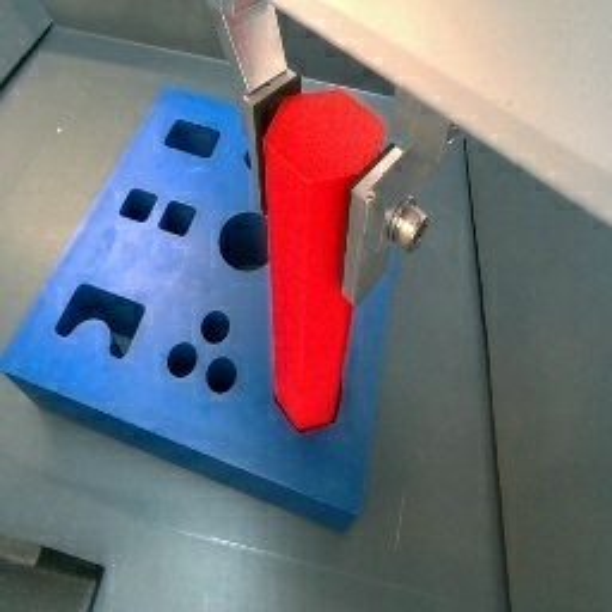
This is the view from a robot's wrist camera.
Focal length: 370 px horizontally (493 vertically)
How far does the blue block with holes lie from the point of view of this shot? That's 24.1 cm.
